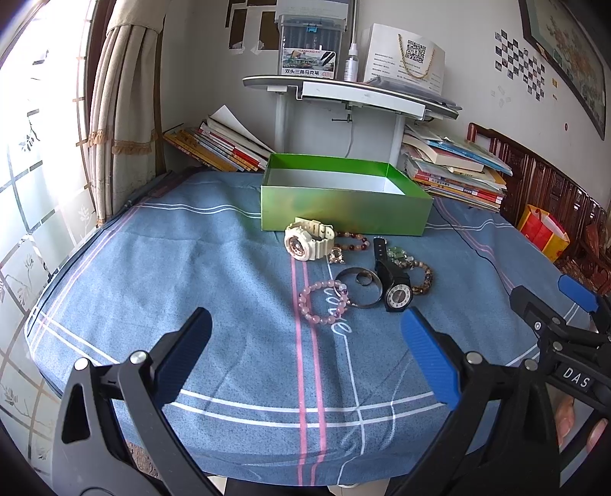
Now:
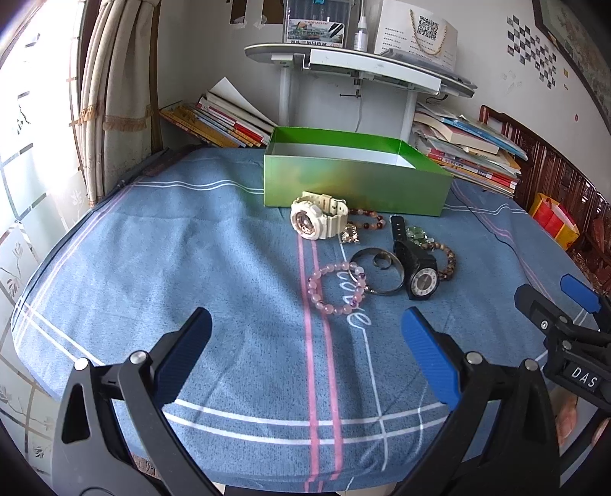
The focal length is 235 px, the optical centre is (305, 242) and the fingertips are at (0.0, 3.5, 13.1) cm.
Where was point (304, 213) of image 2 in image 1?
[296, 238]
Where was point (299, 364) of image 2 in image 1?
[291, 364]
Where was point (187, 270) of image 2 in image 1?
[196, 286]
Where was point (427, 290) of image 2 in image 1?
[401, 303]
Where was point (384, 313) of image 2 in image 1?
[364, 323]
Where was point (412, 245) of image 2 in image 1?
[391, 264]
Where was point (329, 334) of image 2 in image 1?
[315, 340]
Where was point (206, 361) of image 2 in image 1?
[215, 361]
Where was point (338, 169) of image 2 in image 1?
[328, 198]
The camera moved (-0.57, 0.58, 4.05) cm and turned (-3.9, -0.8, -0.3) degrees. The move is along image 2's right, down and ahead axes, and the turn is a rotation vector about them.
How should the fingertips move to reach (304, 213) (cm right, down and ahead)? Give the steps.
Match in image 1: (296, 238)
Lens distortion: small
Corrected for the turn = (296, 238) rotated by (3.9, 0.8, 0.3) degrees = (299, 222)
Disparity in y = 222 − 213 = 9 px, too small to triangulate
Estimated depth ≈ 24.7 cm
Right of the camera = (x − centre x) × depth / focal length = (304 − 305) × 24.7 / 235 = -0.1 cm
Down from the camera = (y − centre y) × depth / focal length = (213 − 242) × 24.7 / 235 = -3.0 cm
Offset = (right, down, depth) − fingertips = (-0.1, -3.0, 24.7) − (0.0, 3.5, 13.1) = (-0.1, -6.5, 11.6) cm
Between the fingers? no
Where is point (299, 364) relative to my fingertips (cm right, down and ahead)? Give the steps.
Match in image 1: (291, 364)
Lens distortion: too large to triangulate
Estimated depth ≈ 14.7 cm
Right of the camera ≈ -0.4 cm
Down from the camera ≈ 8.5 cm
Offset = (right, down, depth) − fingertips = (-0.4, 8.5, 14.7) − (0.0, 3.5, 13.1) = (-0.4, 5.0, 1.6) cm
Between the fingers? no
